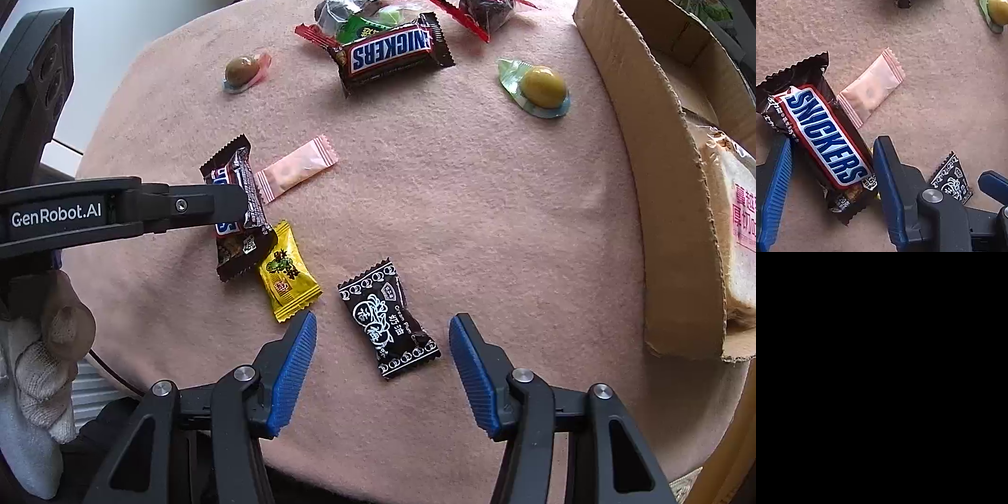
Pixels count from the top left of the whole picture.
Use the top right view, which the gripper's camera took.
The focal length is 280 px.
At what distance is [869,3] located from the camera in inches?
6.00

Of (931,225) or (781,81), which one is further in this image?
(781,81)

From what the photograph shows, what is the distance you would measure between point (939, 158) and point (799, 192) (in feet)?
0.33

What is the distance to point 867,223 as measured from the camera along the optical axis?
0.531 ft

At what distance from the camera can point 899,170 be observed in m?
0.10

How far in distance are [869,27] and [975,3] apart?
0.12 meters

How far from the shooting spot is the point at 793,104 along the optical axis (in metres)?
0.12

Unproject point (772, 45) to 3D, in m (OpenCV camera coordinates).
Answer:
(-0.053, -0.038, 0.122)

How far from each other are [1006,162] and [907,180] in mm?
194

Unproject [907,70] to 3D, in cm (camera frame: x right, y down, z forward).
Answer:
(1.6, -3.4, 17.2)

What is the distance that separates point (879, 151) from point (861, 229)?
71 mm

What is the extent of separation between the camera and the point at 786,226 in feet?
0.43

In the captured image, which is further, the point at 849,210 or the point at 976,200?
the point at 976,200

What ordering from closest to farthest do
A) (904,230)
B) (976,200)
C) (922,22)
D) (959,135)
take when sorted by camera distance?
(904,230) < (922,22) < (959,135) < (976,200)

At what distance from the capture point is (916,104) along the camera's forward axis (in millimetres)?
178

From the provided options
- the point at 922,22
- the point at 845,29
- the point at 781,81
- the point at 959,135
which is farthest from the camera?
the point at 959,135

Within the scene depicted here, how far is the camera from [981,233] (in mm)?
78

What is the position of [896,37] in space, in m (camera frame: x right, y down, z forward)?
(0.010, -0.054, 0.166)

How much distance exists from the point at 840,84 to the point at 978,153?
135mm

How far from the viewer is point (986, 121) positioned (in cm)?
22.6

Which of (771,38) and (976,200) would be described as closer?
(771,38)

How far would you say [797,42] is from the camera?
0.424 feet

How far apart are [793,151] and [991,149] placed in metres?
0.17
